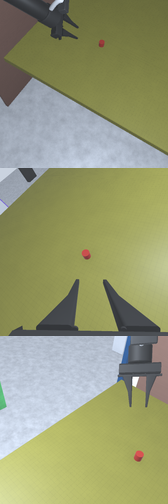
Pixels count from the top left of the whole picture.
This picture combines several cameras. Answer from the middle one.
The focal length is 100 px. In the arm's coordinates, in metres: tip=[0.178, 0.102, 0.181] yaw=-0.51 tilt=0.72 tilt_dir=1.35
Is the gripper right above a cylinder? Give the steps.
Cylinder: pixel (86, 254)
Going straight down, the gripper lands at: (99, 290)
Offset right in the picture: about -0.028 m
Offset up in the picture: about 0.095 m
Picture right, in the arm's axes = (cos(yaw), sin(yaw)) = (cos(-0.51), sin(-0.51)) = (0.873, -0.488)
Picture up, in the arm's axes = (-sin(yaw), cos(yaw)) = (0.488, 0.873)
Move = offset right * picture right + offset up * picture up = -0.028 * (0.873, -0.488) + 0.095 * (0.488, 0.873) = (0.022, 0.097) m
Goal = tip + move = (0.178, 0.102) + (0.022, 0.097) = (0.200, 0.199) m
Length of the move = sqrt(0.022^2 + 0.097^2) = 0.099 m
Lined up (within 0.02 m)? 0.099 >= 0.02, so no
